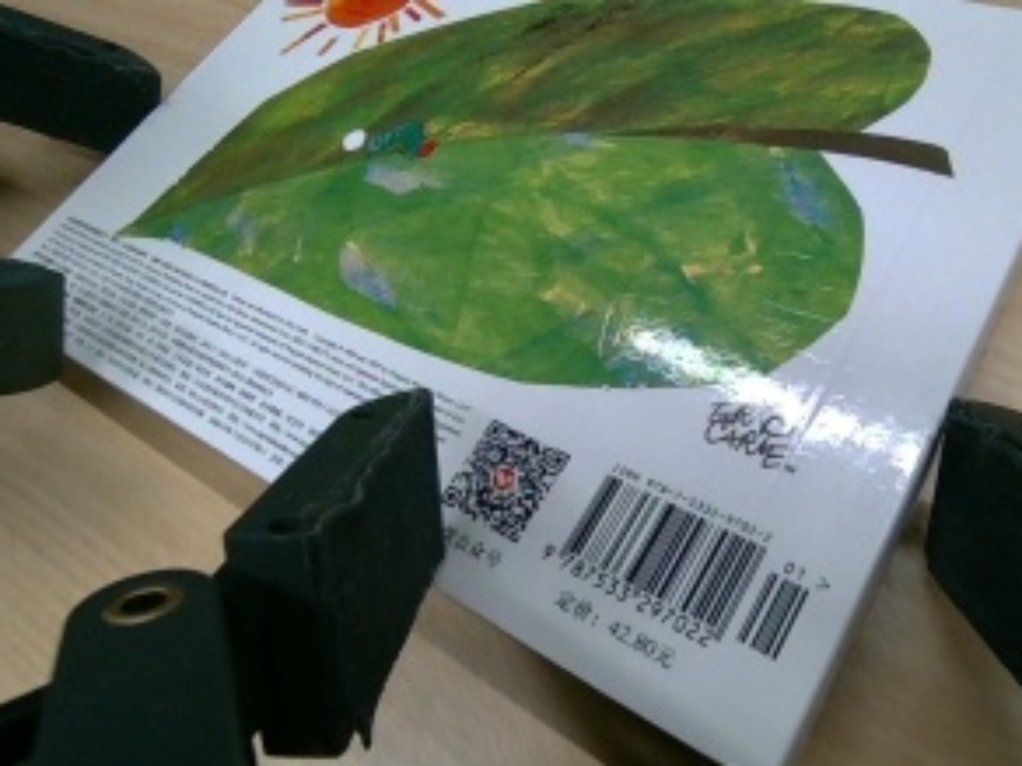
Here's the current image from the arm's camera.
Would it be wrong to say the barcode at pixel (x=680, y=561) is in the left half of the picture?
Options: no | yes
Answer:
yes
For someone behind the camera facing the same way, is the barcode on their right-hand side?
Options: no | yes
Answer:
yes
